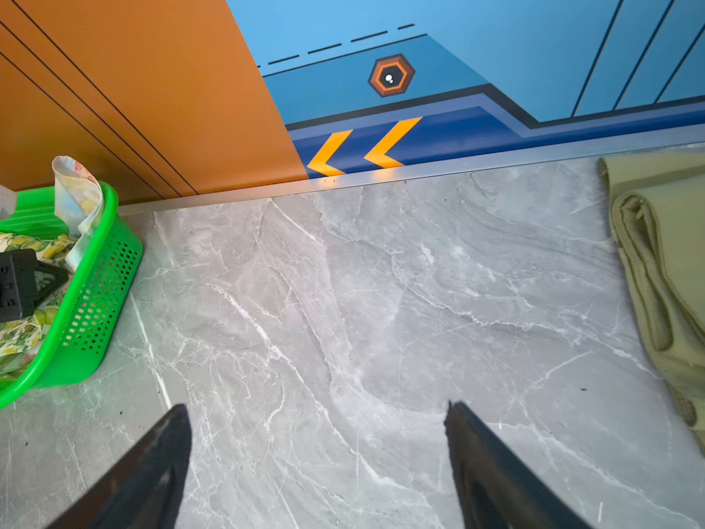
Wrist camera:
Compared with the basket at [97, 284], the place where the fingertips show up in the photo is lower.
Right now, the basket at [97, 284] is 40 cm from the gripper tips.
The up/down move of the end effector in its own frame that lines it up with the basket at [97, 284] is 13 cm down.
